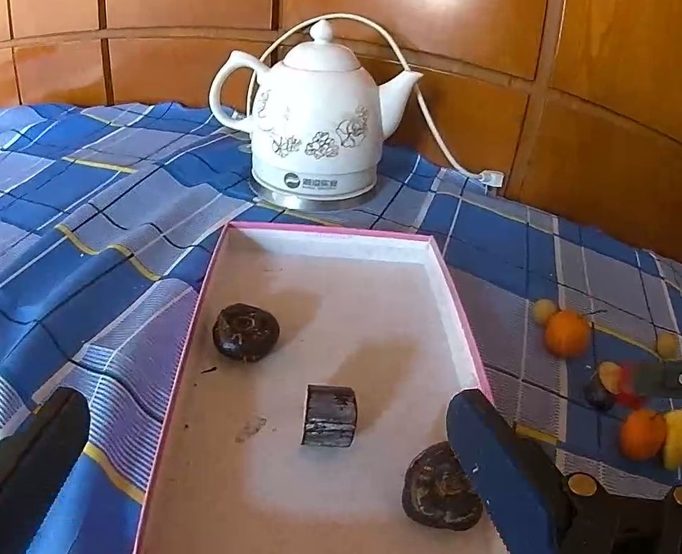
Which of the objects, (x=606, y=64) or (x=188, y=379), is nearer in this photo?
(x=188, y=379)

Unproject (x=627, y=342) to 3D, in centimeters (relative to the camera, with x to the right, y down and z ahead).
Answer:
(29.6, 6.7, 36.4)

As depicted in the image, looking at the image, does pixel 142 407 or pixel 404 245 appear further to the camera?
pixel 404 245

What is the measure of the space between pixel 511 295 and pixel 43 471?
1.290 ft

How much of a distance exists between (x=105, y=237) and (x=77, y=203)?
0.344 ft

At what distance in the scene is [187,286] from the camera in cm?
32.5

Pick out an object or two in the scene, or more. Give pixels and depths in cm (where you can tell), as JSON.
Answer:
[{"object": "tray", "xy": [462, 308]}, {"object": "block", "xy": [330, 414], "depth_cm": 22.1}]

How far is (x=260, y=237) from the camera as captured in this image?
376mm

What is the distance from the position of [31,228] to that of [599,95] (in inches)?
28.37

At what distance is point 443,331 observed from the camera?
330 mm

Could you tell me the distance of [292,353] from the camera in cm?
29.6

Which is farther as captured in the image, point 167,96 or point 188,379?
point 167,96

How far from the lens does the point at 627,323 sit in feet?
1.27

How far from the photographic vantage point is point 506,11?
44.8 centimetres

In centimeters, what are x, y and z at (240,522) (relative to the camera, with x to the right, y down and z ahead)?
(-4.8, 13.0, 19.6)

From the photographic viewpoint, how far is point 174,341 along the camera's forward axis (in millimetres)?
281

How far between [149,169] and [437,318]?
366mm

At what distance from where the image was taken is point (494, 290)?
1.286ft
